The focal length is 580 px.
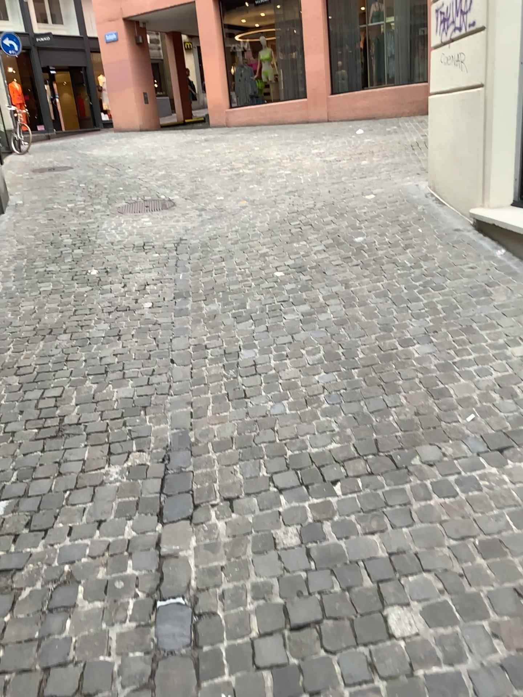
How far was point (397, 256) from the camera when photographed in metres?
4.36

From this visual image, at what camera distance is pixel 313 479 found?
228cm

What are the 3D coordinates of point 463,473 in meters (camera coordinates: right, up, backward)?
(0.77, -0.50, -2.19)

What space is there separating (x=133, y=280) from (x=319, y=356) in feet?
7.15

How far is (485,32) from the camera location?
13.8ft

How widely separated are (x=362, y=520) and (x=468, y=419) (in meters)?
0.76

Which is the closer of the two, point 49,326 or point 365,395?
point 365,395

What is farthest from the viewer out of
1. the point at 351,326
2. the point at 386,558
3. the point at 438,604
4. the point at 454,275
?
the point at 454,275

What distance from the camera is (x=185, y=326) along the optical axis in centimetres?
378

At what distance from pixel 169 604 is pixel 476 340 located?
209 centimetres

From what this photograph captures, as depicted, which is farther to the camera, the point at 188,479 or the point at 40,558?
the point at 188,479

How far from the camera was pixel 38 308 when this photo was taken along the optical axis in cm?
437

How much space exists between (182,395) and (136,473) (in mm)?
641

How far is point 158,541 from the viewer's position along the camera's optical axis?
2080mm

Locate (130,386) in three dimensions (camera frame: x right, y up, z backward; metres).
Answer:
(-0.71, -0.25, -3.16)

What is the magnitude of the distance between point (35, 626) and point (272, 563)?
0.76 metres

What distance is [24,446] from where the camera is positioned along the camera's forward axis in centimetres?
270

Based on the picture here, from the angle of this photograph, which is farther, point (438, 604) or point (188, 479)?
point (188, 479)

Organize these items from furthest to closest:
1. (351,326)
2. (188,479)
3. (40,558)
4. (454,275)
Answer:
(454,275) > (351,326) > (188,479) > (40,558)

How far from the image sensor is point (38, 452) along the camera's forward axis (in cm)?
266

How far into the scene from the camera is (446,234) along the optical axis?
467cm

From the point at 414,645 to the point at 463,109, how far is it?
4.16m

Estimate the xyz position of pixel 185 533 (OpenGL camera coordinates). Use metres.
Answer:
(-0.27, -0.70, -2.10)
